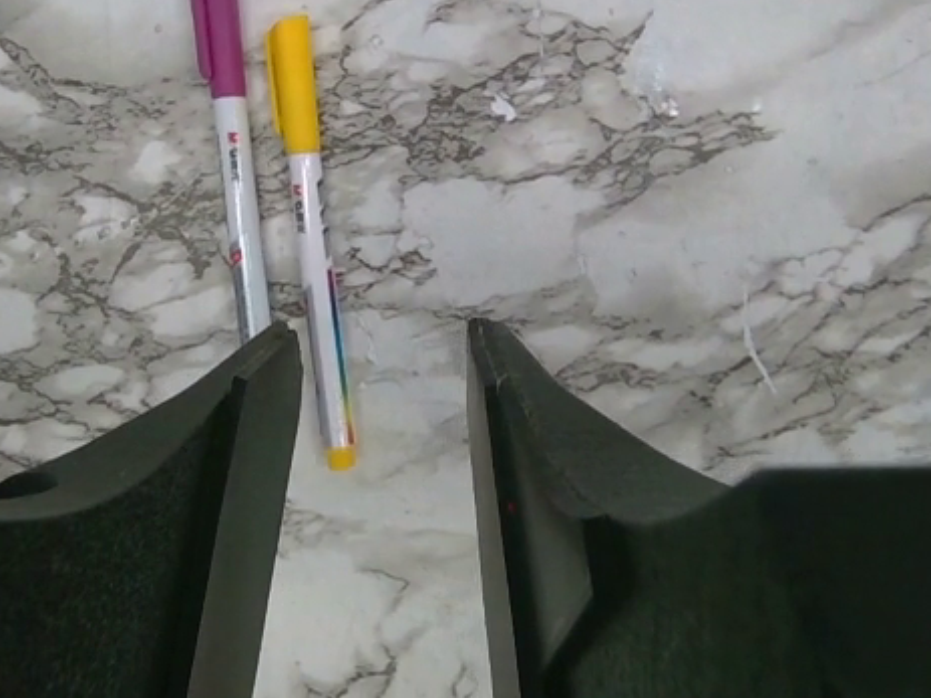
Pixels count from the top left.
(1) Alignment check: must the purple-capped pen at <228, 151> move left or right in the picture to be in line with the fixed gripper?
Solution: right
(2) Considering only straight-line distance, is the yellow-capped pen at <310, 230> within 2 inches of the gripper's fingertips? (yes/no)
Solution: no
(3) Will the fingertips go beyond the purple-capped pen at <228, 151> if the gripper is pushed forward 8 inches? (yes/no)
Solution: yes
